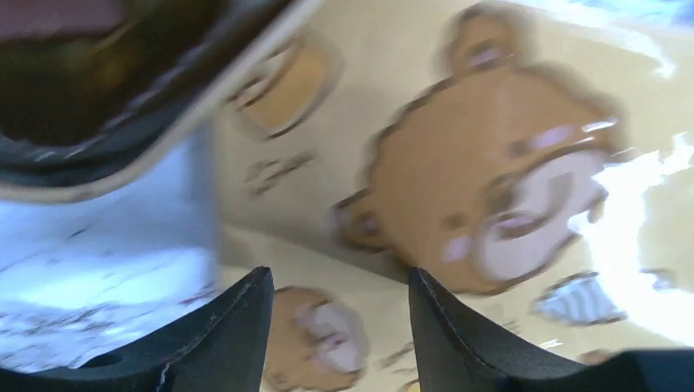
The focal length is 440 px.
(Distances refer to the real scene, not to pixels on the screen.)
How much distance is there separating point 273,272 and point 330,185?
0.038 meters

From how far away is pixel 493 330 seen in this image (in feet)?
0.291

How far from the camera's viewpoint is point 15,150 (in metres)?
0.110

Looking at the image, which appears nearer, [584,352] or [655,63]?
[655,63]

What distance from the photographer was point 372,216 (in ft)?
0.455

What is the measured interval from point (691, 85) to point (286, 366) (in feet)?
0.523

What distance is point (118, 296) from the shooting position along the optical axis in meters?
0.151

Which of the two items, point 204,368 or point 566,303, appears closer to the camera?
point 204,368

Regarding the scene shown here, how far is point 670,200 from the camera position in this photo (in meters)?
0.136

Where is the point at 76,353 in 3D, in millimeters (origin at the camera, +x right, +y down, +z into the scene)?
(-95, 56, 155)

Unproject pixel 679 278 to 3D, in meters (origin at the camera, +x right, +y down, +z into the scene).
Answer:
(0.118, 0.029, 0.150)

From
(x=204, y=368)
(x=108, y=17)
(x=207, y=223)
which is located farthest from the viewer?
(x=207, y=223)

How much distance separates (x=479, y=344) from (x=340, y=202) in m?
0.069

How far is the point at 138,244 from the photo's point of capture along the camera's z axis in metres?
0.144

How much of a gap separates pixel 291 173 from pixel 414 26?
0.178 feet

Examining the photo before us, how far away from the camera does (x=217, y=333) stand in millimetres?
89

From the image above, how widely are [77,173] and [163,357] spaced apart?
6.9 centimetres

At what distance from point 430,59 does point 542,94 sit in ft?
0.104

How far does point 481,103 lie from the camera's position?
12.1 centimetres

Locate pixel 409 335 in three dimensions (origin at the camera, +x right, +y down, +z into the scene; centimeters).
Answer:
(2.3, 5.1, 15.9)

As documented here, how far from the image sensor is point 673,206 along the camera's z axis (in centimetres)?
13.7

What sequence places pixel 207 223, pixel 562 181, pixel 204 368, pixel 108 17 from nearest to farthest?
pixel 204 368, pixel 108 17, pixel 562 181, pixel 207 223

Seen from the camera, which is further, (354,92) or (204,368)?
(354,92)
